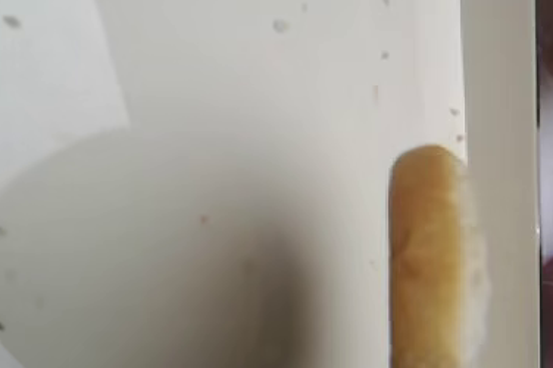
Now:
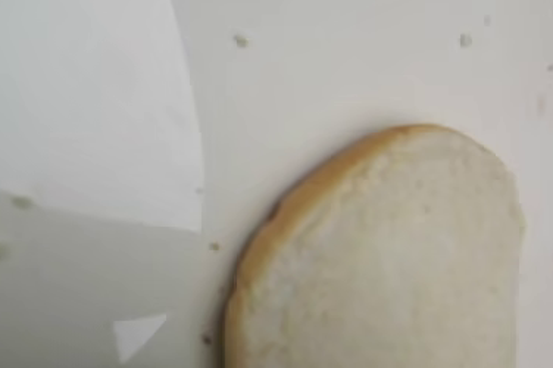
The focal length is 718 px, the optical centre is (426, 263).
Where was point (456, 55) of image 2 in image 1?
[268, 40]
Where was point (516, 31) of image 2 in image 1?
[338, 19]
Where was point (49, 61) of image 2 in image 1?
out of view
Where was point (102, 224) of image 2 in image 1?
out of view
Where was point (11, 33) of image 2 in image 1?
out of view
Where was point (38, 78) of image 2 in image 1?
out of view
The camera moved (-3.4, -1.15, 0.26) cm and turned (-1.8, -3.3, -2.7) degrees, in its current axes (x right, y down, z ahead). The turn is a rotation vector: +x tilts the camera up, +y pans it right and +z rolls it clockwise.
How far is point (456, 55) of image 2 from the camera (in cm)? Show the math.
In image 1: (268, 40)
Lens distortion: small
With the camera's turn undone = (268, 40) rotated by (1.8, 3.3, 2.7) degrees = (321, 11)
Shift in x = 321 − 456 = -135 px
Pixels from centre = 321 − 426 = -105 px
Depth = (focal length × move right − pixels from centre × move ahead) ÷ shift = (718 × (-3.4) − (-105) × 0.26) ÷ (-135) = (-2441.2 − (-27.3)) ÷ (-135) = -2413.9 ÷ (-135) = 17.9 cm
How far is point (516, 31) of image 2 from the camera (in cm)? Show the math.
In image 1: (338, 19)
Lens distortion: small
With the camera's turn undone = (338, 19) rotated by (1.8, 3.3, 2.7) degrees = (391, -8)
Shift in x = 391 − 516 = -125 px
Pixels from centre = 391 − 426 = -35 px
Depth = (focal length × move right − pixels from centre × move ahead) ÷ shift = (718 × (-3.4) − (-35) × 0.26) ÷ (-125) = (-2441.2 − (-9.1)) ÷ (-125) = -2432.1 ÷ (-125) = 19.5 cm
